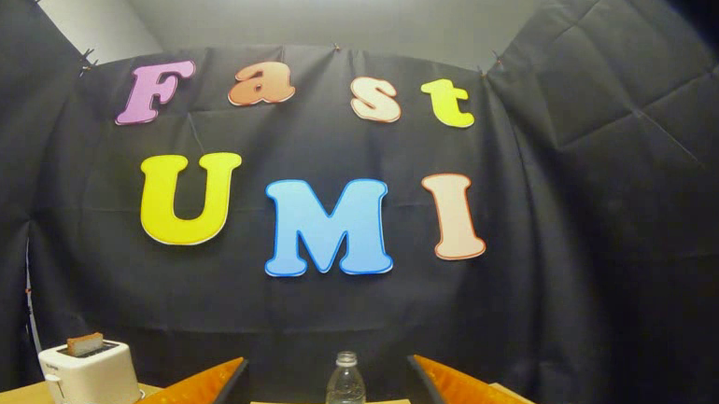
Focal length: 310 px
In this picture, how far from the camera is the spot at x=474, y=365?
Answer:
69.2 centimeters
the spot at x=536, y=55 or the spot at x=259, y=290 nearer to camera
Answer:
the spot at x=259, y=290
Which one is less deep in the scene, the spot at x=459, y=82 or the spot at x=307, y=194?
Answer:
the spot at x=307, y=194
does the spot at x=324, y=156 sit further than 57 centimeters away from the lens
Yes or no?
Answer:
yes
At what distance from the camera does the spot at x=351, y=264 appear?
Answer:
72.7 centimeters
